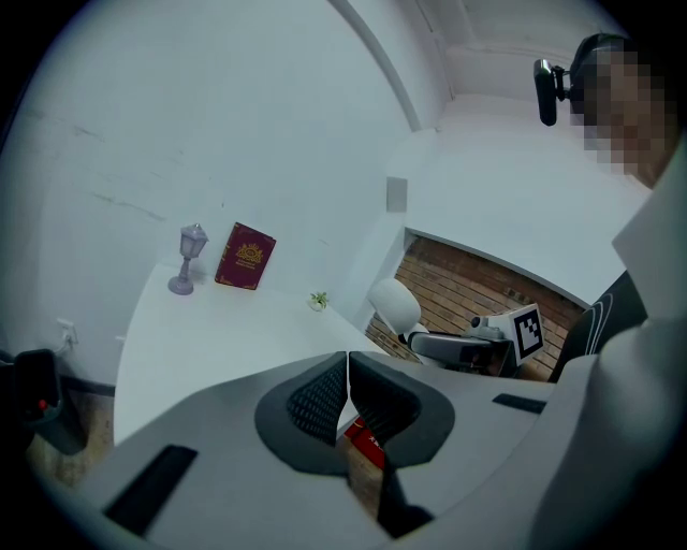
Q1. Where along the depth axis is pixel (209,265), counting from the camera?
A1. 482mm or so.

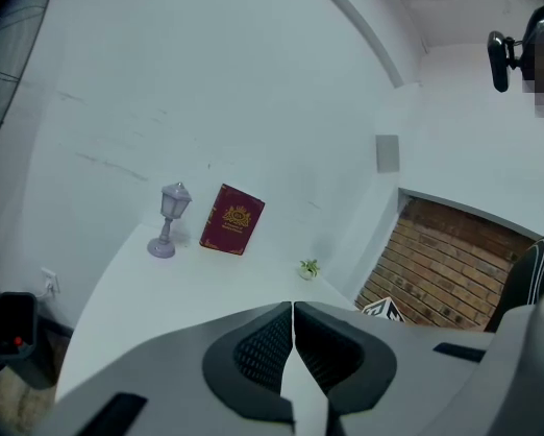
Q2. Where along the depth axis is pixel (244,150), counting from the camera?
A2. 522mm or so.

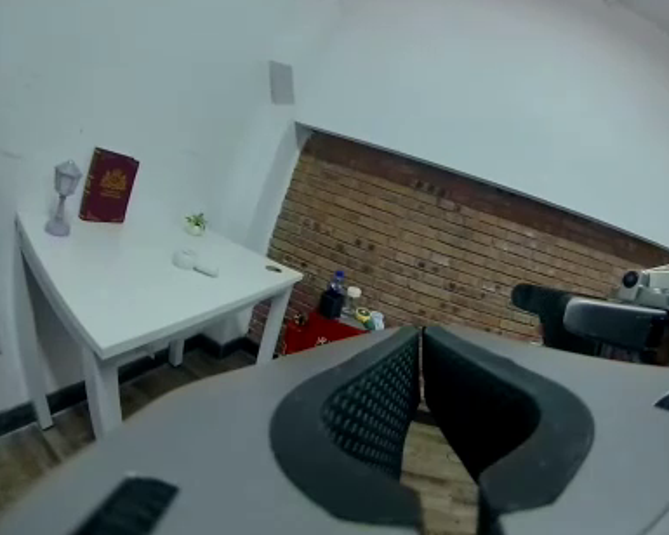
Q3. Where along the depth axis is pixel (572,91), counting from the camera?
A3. 789mm or so.

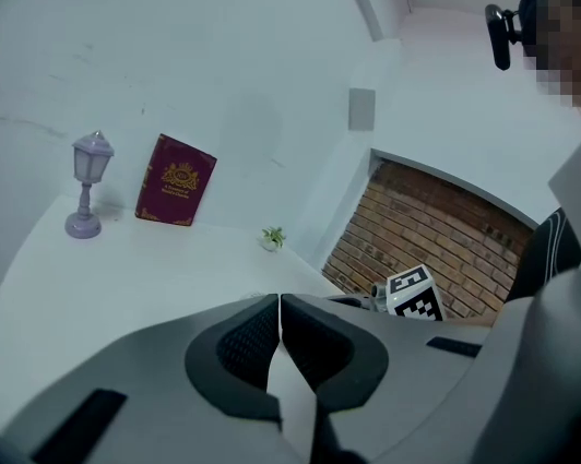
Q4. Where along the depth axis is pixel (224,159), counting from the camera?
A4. 453mm or so.

